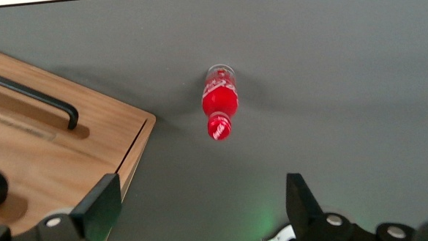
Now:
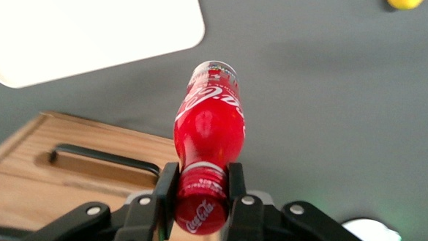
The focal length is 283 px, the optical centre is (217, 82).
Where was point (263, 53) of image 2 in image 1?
[217, 11]
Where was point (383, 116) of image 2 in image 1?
[341, 105]
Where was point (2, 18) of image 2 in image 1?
out of view
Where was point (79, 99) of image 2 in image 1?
[14, 36]
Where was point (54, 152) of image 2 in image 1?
out of view
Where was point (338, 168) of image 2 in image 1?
[289, 159]
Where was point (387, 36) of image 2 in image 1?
[350, 13]
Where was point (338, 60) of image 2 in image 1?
[296, 32]
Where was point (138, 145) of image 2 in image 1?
[69, 94]
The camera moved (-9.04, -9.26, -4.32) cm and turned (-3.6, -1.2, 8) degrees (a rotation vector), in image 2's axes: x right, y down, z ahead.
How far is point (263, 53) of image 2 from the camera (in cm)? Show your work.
Same point in image 1: (217, 11)
Lens distortion: small
Without the rotation = (217, 11) rotated by (3.6, 1.2, -8) degrees = (212, -8)
Shift in y = -8 - 53 = -61 px
Pixels from centre = -8 - 82 = -90 px
Depth = (focal length × move down - pixels from centre × move ahead) / shift = (283 × (-9.26) - (-90) × (-4.32)) / (-61) = (-2620.58 - 388.8) / (-61) = -3009.38 / (-61) = 49.3 cm
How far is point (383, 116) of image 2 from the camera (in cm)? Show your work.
Same point in image 1: (341, 105)
Lens distortion: small
Without the rotation = (341, 105) rotated by (3.6, 1.2, -8) degrees = (349, 69)
Shift in y = 69 - 116 = -47 px
Pixels from centre = 69 - 82 = -13 px
Depth = (focal length × move down - pixels from centre × move ahead) / shift = (283 × (-9.26) - (-13) × (-4.32)) / (-47) = (-2620.58 - 56.16) / (-47) = -2676.74 / (-47) = 57.0 cm
